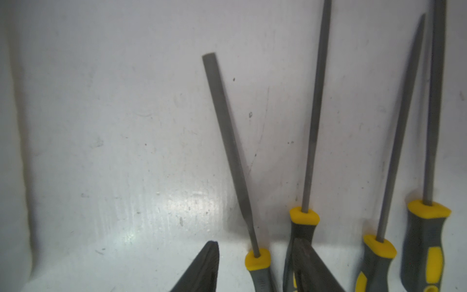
> How far does the TCP still need to travel forward to reach the level of the thin grey shaft at (411, 73)? Roughly is fine.
30 mm
> Test item: indicate whether the thin grey shaft at (411, 73) is located left or right of the gripper.
right
> For the thin grey shaft at (411, 73), give the up-or-down offset from the gripper's boresight in the wrist image. Roughly is fine.
up 83 mm
